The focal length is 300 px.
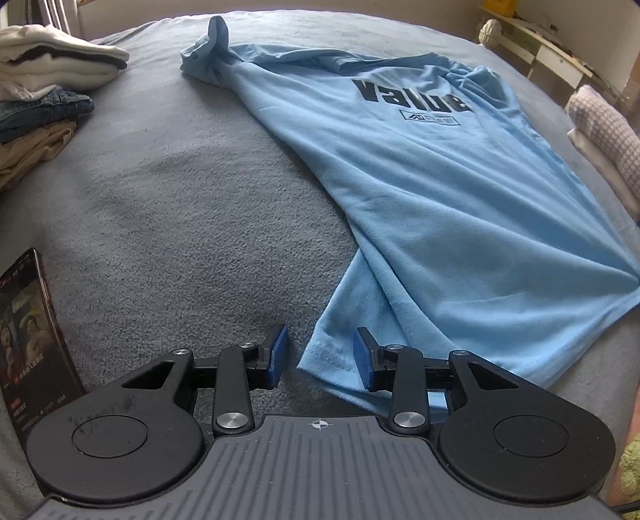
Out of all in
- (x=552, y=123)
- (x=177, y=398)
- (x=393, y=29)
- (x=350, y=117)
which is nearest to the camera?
(x=177, y=398)

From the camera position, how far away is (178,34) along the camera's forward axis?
1.429 ft

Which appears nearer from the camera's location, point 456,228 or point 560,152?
point 456,228

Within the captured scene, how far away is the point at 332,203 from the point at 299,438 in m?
0.170

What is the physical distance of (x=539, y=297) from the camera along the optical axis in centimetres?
18.8

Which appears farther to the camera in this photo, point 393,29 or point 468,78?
point 393,29

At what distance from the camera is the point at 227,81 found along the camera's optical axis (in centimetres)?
27.9

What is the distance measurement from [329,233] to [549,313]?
0.567ft

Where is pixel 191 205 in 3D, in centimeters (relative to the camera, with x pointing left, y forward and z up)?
(8.9, 19.0, 4.0)

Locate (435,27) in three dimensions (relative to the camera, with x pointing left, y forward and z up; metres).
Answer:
(-0.616, 1.164, 1.281)

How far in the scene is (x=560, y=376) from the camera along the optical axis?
0.144m

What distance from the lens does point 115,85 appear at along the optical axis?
0.993ft

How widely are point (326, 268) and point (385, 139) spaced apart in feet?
0.446

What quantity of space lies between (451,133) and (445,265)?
0.189 meters

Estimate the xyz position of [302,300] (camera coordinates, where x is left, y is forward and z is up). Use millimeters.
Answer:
(11, 166, -21)

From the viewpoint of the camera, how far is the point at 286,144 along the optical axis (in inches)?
9.23

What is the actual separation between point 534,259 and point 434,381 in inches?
6.84

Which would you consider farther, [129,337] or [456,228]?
[456,228]

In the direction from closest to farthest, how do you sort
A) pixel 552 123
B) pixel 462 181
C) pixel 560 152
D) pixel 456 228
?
pixel 456 228 < pixel 462 181 < pixel 560 152 < pixel 552 123

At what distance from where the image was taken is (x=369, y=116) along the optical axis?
0.917 ft

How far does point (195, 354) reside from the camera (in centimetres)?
14.2

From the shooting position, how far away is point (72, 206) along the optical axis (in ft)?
0.589

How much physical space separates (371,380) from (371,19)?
0.898 metres
